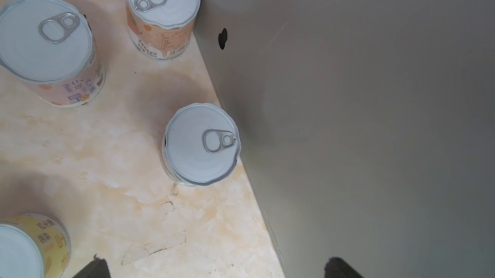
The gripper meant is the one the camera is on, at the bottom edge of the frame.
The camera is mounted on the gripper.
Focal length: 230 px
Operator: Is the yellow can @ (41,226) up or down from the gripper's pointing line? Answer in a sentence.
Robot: Shift down.
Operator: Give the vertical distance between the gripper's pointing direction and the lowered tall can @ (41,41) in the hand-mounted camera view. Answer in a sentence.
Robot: Offset is 0.073 m up.
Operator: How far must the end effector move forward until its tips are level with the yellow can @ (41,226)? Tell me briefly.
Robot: 0.082 m or so.
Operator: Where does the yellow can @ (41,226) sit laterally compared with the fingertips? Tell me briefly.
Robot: From here, 0.143 m left.
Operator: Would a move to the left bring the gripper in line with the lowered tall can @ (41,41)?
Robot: yep
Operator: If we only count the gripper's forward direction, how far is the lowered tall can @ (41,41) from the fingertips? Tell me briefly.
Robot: 0.146 m or so.
